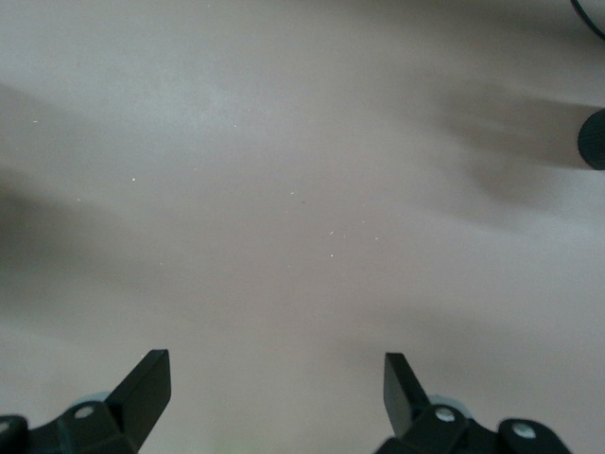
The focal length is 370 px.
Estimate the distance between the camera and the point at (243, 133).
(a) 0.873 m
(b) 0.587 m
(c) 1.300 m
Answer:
(b) 0.587 m
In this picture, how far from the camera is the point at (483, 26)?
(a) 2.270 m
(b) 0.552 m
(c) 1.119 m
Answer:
(b) 0.552 m
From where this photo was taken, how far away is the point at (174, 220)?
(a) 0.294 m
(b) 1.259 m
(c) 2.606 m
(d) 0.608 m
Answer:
(d) 0.608 m
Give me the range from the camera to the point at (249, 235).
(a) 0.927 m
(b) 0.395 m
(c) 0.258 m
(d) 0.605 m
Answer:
(d) 0.605 m
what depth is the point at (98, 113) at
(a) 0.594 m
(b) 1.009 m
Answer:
(a) 0.594 m
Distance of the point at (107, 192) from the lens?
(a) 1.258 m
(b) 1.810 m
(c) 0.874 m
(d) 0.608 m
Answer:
(d) 0.608 m
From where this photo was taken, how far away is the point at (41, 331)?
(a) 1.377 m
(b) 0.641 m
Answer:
(b) 0.641 m
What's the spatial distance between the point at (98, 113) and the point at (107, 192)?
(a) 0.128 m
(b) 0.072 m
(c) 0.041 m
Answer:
(a) 0.128 m
